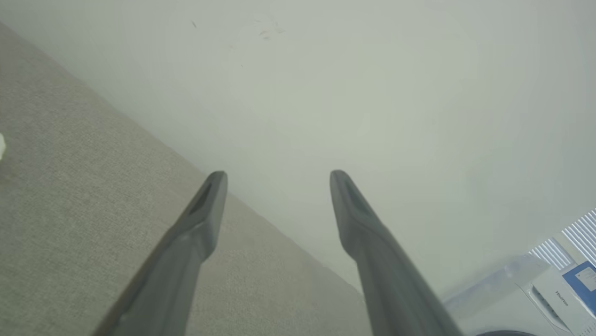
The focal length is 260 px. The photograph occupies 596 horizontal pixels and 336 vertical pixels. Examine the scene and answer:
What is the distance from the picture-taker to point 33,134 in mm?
234

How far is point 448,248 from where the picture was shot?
0.971 meters

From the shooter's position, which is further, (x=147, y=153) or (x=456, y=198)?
(x=456, y=198)

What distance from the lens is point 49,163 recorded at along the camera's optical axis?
0.228 m

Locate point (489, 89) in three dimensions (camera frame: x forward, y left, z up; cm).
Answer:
(69.5, -51.2, 21.1)

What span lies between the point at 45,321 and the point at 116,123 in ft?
0.910

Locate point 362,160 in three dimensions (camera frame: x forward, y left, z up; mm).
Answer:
(719, -174, 23)

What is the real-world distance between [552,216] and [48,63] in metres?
1.338

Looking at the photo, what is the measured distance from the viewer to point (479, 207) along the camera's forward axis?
2.915ft

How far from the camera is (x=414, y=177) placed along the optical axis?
785 millimetres

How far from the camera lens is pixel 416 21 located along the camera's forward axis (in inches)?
22.63

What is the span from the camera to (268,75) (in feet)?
1.849

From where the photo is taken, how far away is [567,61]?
68.4cm

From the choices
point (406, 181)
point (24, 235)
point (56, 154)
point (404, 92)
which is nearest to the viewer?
point (24, 235)

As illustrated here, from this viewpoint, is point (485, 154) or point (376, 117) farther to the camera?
point (485, 154)

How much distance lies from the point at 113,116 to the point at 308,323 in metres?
0.421

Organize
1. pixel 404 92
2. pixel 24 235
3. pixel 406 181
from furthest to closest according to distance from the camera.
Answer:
pixel 406 181 > pixel 404 92 > pixel 24 235

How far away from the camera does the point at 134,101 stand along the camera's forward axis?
0.531 meters

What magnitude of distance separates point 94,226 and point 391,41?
2.081 ft

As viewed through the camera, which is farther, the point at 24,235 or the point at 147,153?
the point at 147,153

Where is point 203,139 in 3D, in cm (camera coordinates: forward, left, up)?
(60.0, 22.2, 6.7)

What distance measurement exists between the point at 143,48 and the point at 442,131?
756mm

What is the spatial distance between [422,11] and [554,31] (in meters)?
0.400
